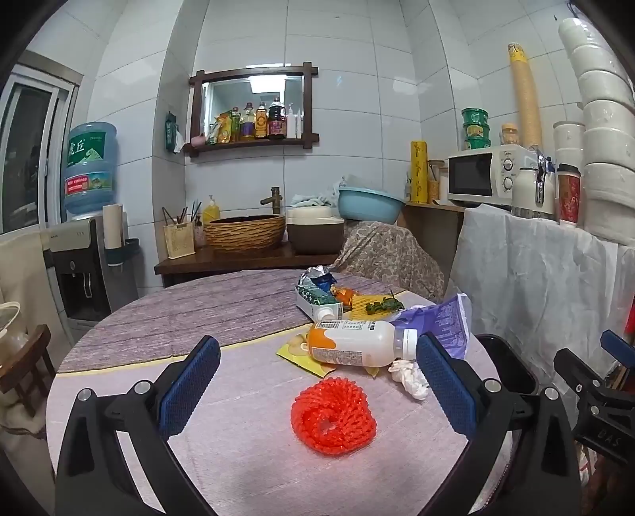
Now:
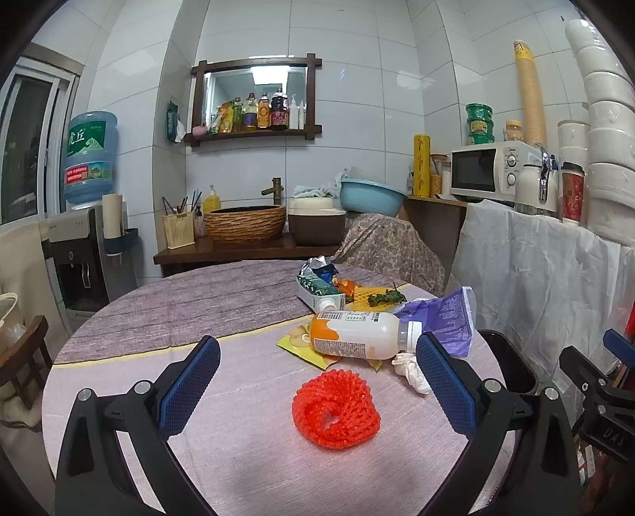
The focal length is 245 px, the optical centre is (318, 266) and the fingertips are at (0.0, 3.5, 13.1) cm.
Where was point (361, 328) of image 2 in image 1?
[357, 336]
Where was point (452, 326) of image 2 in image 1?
[448, 332]
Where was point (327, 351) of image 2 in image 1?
[325, 359]
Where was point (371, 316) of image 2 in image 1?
[367, 325]
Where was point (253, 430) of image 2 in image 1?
[253, 435]
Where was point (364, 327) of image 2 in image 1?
[360, 335]
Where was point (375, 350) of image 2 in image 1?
[372, 358]
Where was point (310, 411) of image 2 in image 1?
[307, 417]
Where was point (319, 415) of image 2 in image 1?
[316, 422]
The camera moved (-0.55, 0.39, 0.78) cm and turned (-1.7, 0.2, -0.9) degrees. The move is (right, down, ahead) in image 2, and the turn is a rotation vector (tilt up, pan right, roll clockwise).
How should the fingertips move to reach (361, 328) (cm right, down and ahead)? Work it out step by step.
Same point in image 1: (357, 336)
Lens distortion: small
With the camera's turn undone = (357, 336) rotated by (1.7, -0.2, 0.9) degrees = (355, 329)
Shift in x = 355 − 361 = -6 px, too small to triangulate
Depth by eye ≈ 28.1 cm
Right of the camera ≈ 5.0 cm
Down from the camera ≈ 7.3 cm
Offset = (right, down, depth) − fingertips = (5.0, 7.3, 28.1) − (0.0, 3.5, 13.1) = (5.0, 3.8, 15.0) cm
Between the fingers? no
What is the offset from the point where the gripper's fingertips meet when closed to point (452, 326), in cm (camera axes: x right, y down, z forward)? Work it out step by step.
Same point in image 1: (448, 332)
Lens distortion: too large to triangulate
Depth by eye ≈ 28.4 cm
Right of the camera ≈ 17.8 cm
Down from the camera ≈ 7.9 cm
Offset = (right, down, depth) − fingertips = (17.8, 7.9, 28.4) − (0.0, 3.5, 13.1) = (17.8, 4.4, 15.3) cm
Between the fingers? no
